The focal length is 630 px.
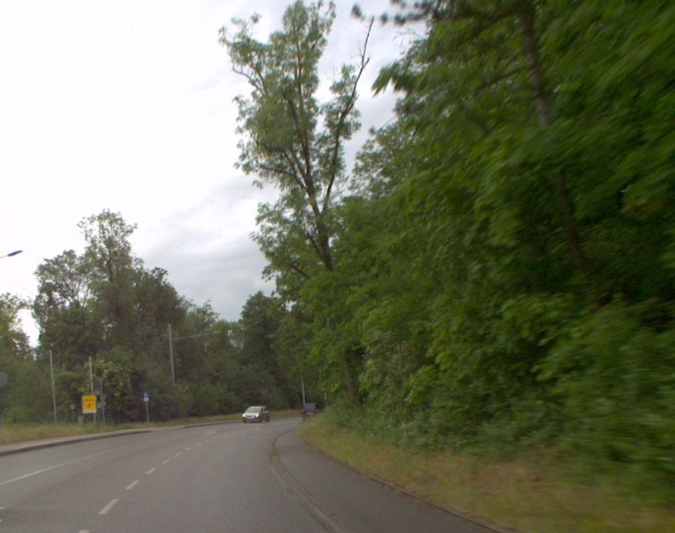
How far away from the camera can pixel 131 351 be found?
179 feet

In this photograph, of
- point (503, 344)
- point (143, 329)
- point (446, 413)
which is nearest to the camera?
point (503, 344)

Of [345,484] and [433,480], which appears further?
[345,484]

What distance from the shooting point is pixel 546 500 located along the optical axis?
6.85 m

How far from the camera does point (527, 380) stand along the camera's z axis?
10.1 metres

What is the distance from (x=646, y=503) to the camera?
19.5 ft

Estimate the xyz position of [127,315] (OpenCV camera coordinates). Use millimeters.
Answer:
(-22123, 4485, 64881)

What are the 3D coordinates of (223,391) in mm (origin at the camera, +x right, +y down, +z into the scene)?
(-14010, 14979, 77785)

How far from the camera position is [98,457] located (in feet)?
59.1

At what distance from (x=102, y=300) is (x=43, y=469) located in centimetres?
4487

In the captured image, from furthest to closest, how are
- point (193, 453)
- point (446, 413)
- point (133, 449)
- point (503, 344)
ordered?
point (133, 449)
point (193, 453)
point (446, 413)
point (503, 344)

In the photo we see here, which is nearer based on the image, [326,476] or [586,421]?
[586,421]

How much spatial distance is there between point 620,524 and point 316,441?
1547 cm

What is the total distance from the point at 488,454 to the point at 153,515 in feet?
16.0

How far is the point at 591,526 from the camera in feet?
19.0

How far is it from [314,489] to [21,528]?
5.13 meters

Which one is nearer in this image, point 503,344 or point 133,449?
point 503,344

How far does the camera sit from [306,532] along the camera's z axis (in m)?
7.45

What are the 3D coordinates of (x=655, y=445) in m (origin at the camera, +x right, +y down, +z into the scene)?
(2.72, 1.62, 6.44)

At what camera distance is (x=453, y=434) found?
39.4ft

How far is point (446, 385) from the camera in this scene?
1210 cm

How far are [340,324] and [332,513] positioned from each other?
12.5 metres

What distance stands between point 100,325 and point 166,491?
5730 cm
